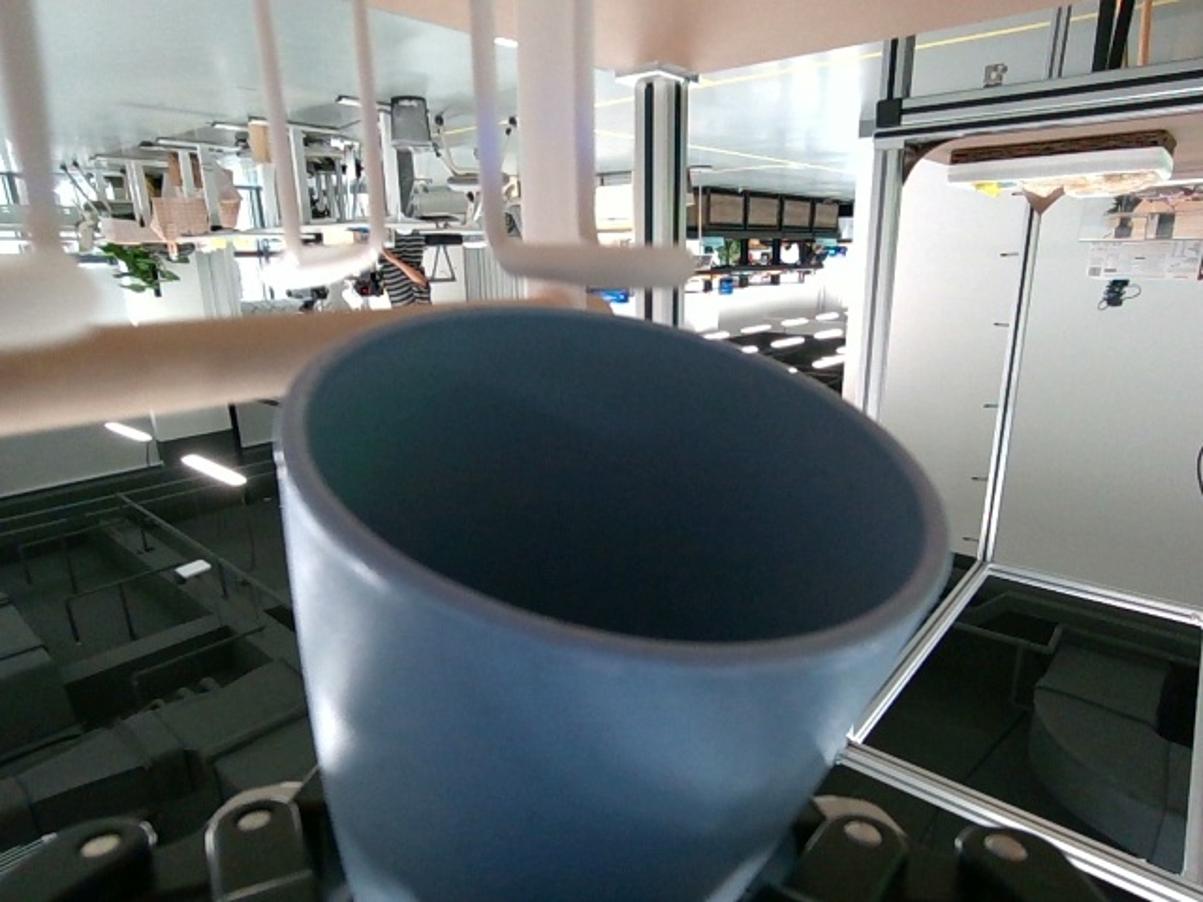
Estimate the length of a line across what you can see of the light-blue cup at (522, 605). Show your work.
Actual size ≈ 6.9 cm
Opposite edges: (296, 605), (927, 605)
Size in pixels = 927 - 296 = 631 px
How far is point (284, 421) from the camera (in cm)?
7.8
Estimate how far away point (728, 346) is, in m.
0.119
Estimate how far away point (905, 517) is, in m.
0.095
